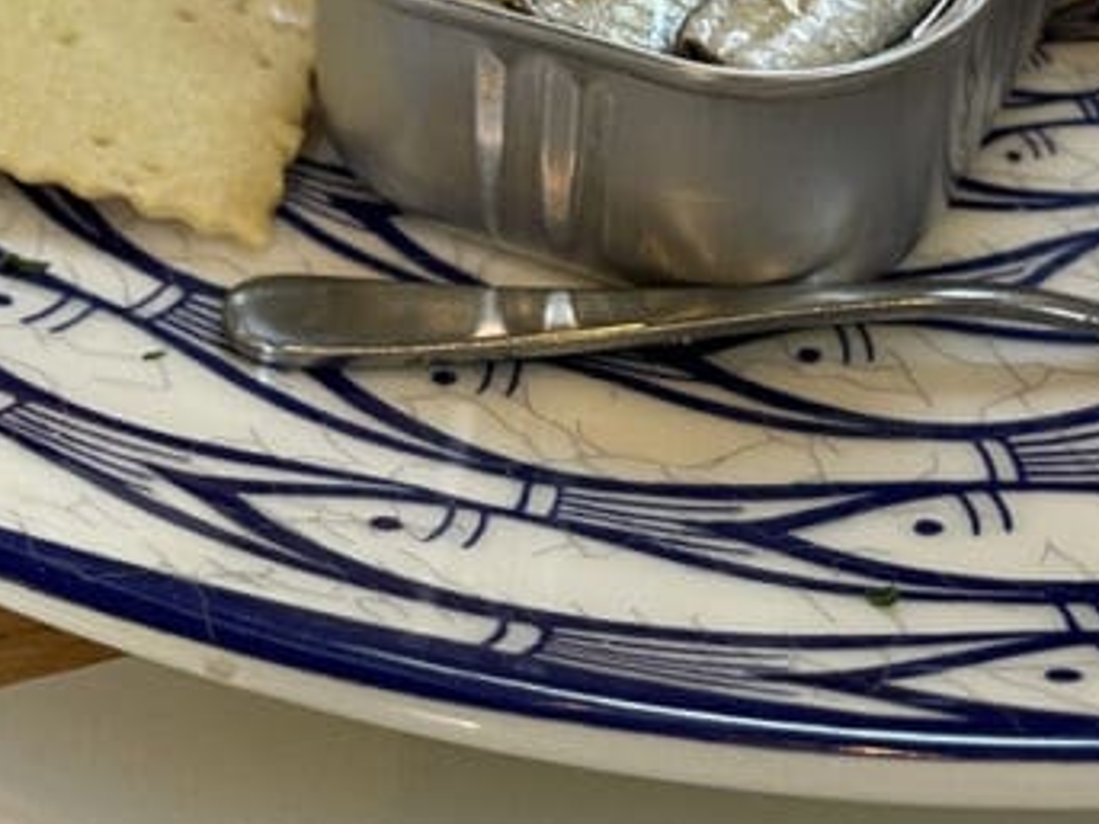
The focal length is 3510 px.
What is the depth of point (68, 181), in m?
0.34
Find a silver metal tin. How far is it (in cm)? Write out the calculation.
Pixel: (684, 117)
Endpoints: (322, 84), (1036, 30)
Span in the image = sqrt((1036 - 322)^2 + (84 - 30)^2) = 716 px
Actual span: about 6.8 cm
Distance from the camera = focal length * actual span / span in the image = 3510 * 6.8 / 716 = 33.3 cm
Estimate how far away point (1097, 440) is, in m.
0.32
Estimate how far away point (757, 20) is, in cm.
32.7
